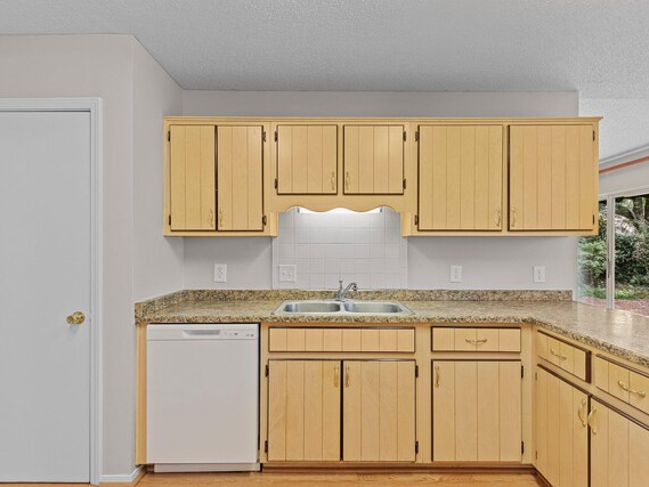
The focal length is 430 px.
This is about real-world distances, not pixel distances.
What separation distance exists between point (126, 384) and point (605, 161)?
6.13 m

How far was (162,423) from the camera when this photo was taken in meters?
2.39

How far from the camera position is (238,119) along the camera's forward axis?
275 centimetres

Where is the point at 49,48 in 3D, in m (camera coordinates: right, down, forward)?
(-1.48, -1.05, 2.34)

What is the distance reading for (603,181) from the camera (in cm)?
590

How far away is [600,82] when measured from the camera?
9.41 ft

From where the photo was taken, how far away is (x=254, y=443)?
241cm

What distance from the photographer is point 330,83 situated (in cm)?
295

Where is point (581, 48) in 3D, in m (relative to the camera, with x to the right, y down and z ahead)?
(1.46, -1.11, 2.38)

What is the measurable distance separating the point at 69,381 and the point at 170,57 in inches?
76.3

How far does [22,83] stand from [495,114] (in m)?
2.95

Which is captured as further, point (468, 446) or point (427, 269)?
point (427, 269)

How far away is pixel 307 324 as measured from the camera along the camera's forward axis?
2424 mm

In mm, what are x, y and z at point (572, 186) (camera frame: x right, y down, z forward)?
(1593, -367, 2696)

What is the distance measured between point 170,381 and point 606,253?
20.4 feet

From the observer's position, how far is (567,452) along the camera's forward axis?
1.99 metres

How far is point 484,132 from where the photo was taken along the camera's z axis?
2725 mm

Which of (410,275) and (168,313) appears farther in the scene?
(410,275)

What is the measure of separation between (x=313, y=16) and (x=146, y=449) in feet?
8.09

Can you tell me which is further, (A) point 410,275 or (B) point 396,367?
(A) point 410,275

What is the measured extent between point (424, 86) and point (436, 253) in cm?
119
